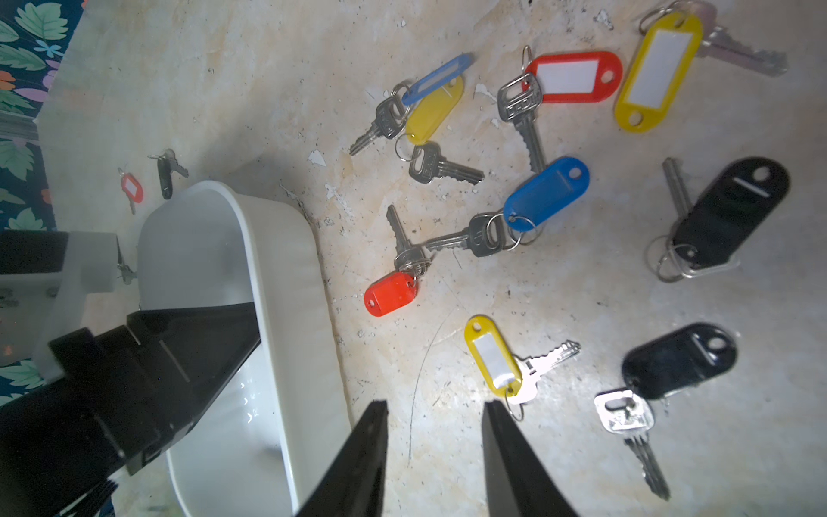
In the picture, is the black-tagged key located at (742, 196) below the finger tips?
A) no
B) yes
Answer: A)
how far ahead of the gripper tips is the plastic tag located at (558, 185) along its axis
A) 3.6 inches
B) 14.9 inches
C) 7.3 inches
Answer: A)
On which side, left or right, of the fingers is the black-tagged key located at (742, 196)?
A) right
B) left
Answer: A)
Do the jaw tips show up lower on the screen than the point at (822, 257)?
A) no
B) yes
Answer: B)
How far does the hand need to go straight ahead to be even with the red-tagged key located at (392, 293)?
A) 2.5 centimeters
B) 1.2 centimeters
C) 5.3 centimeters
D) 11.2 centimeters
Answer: D)
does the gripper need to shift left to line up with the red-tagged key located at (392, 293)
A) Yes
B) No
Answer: A)
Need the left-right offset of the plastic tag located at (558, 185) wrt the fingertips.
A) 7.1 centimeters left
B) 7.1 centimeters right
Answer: B)
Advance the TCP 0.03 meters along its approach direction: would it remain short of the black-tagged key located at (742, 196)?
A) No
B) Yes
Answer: B)
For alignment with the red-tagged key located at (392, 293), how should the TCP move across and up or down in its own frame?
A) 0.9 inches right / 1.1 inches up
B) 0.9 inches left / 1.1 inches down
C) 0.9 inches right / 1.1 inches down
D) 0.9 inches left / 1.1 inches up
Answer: B)
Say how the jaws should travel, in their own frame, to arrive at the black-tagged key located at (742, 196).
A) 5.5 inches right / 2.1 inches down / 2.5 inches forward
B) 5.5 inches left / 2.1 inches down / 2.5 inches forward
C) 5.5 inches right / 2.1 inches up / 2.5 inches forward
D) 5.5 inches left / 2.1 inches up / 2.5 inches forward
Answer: C)
